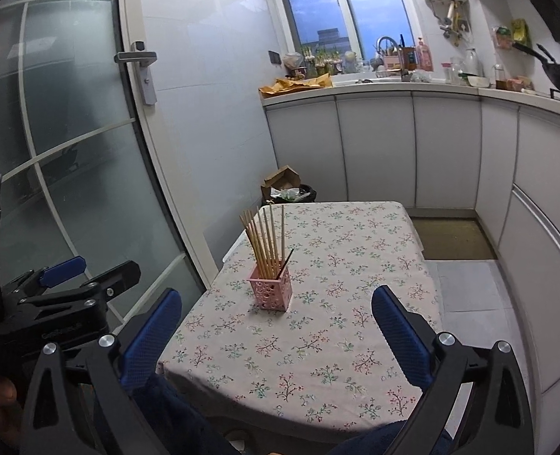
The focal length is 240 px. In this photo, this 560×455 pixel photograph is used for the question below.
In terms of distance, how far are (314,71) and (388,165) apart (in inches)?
37.45

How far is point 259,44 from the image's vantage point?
1.123 m

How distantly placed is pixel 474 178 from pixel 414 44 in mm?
1063

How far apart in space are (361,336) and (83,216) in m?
0.600

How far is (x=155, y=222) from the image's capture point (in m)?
0.517

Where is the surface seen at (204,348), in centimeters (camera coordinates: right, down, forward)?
(-16.7, 27.0, 46.0)

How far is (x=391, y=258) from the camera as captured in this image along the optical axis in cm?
60.4

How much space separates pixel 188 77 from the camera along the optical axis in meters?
0.694

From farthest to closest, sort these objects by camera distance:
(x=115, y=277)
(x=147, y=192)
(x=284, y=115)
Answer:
(x=284, y=115), (x=147, y=192), (x=115, y=277)

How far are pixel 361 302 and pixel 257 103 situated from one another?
1101 millimetres

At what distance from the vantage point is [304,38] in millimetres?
1441

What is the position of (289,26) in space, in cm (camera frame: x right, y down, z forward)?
(8.4, -159.9, 139.2)

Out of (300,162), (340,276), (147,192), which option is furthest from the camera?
(300,162)

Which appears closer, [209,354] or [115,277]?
[115,277]

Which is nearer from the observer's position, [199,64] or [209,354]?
[209,354]

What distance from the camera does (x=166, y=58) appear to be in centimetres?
58.2

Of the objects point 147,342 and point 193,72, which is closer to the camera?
point 147,342

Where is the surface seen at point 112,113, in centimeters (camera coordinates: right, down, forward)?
(-35.8, -24.2, 36.9)

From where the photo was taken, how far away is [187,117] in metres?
0.725

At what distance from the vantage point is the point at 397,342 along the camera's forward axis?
80 millimetres

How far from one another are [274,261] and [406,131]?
38.84 inches

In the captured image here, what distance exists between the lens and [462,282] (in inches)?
30.81

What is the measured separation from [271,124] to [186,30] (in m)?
0.735
